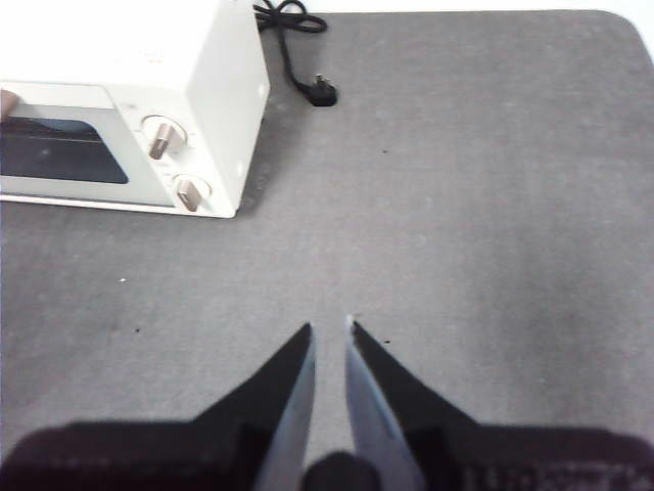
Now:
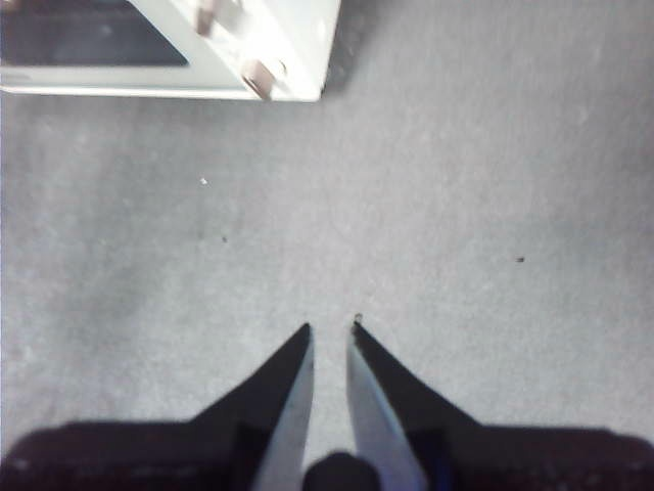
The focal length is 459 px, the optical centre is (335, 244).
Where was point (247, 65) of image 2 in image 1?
[182, 184]
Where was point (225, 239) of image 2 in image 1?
[138, 330]
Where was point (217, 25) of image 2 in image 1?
[165, 152]
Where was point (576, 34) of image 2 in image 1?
[416, 189]
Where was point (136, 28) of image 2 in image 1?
[93, 151]
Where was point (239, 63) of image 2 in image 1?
[174, 184]
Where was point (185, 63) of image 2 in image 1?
[126, 182]
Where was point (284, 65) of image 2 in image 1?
[210, 188]
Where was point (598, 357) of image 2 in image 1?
hidden
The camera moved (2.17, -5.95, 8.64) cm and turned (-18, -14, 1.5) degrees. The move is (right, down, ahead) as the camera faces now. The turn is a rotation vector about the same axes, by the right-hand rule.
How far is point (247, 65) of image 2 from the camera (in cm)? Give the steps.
Match in image 1: (182, 184)
Lens distortion: small
Corrected for the turn = (182, 184) rotated by (18, 14, -1.5) degrees = (288, 35)
Parallax in x = 288 − 247 = 41 px
Pixels from centre = 288 − 335 = -47 px
Depth = (focal length × move right − pixels from centre × move ahead) ÷ parallax = (459 × 2.17 − (-47) × 8.64) ÷ 41 = (996.03 − (-406.08)) ÷ 41 = 1402.11 ÷ 41 = 34.2 cm
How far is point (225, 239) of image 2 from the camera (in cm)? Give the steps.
Match in image 1: (138, 330)
Lens distortion: small
Corrected for the turn = (138, 330) rotated by (18, 14, -1.5) degrees = (263, 186)
Parallax in y = 186 − 239 = -53 px
Pixels from centre = 186 − 244 = -58 px
Depth = (focal length × move down − pixels from centre × move ahead) ÷ parallax = (459 × (-5.95) − (-58) × 8.64) ÷ (-53) = (-2731.05 − (-501.12)) ÷ (-53) = -2229.93 ÷ (-53) = 42.1 cm
